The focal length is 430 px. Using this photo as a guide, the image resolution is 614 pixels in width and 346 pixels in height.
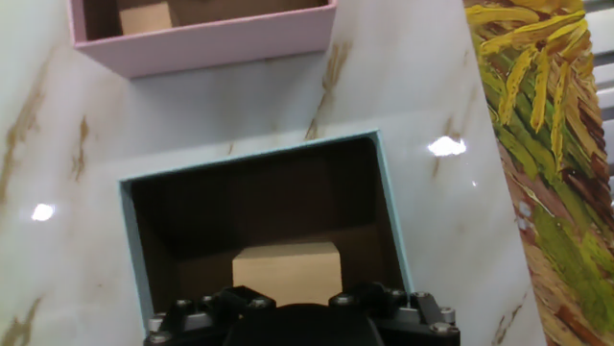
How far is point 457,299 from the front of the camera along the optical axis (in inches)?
11.83

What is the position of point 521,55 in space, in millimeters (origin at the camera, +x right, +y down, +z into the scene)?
(150, -81, 310)

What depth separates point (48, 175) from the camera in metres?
0.300

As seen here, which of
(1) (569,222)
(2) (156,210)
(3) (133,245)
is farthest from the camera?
(1) (569,222)

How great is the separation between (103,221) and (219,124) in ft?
0.339

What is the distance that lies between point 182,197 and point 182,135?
4.3 cm

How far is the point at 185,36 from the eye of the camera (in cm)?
24.2

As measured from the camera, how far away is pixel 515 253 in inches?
11.94

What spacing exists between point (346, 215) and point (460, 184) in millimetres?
83

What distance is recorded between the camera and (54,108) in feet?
0.991

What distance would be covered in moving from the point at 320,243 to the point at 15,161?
21.7cm

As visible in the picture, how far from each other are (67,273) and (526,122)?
13.19 inches

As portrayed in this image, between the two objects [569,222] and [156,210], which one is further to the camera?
[569,222]

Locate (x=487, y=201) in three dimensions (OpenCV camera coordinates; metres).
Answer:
(0.124, 0.023, 0.305)

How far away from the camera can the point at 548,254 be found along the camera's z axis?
304 millimetres

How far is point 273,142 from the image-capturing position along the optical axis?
0.305m

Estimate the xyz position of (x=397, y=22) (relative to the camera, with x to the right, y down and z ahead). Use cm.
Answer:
(6.2, -10.4, 31.0)

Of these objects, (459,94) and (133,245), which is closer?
(133,245)

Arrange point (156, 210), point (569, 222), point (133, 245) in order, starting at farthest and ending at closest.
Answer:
point (569, 222)
point (156, 210)
point (133, 245)

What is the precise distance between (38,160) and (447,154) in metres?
0.284

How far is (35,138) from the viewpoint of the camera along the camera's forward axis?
0.301 m

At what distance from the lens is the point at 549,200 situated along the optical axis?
306mm

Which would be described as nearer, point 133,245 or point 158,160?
point 133,245
